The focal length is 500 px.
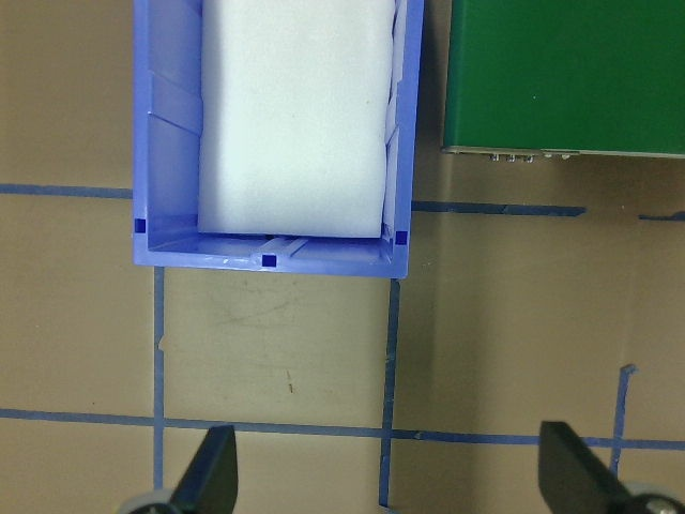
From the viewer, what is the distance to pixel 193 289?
505 millimetres

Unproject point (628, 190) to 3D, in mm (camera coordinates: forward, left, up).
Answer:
(479, -273, 65)

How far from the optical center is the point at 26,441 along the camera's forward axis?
532 mm

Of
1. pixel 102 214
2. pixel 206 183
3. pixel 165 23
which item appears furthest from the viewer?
pixel 102 214

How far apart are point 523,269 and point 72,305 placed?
0.462 meters

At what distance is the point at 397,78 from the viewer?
1.255ft

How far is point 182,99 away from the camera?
0.405 meters

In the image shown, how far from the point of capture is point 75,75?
0.483 m

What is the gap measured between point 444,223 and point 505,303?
0.335ft

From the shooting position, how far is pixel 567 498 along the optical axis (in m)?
0.122

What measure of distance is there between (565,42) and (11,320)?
1.937 ft

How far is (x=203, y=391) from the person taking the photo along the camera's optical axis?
51.8cm

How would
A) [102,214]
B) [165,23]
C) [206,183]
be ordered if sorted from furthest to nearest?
[102,214]
[206,183]
[165,23]

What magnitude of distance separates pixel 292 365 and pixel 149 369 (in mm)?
151

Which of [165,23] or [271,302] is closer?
[165,23]

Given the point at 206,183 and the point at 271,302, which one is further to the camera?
the point at 271,302

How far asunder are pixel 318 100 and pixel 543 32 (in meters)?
0.193

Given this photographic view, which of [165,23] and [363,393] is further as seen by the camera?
[363,393]

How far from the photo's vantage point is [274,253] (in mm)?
365

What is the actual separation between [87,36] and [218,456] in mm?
493

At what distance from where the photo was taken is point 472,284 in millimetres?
496

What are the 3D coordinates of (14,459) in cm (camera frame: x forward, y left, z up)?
(53.5, 36.1, -22.0)

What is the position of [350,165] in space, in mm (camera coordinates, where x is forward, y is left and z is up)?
(450, -3, 84)
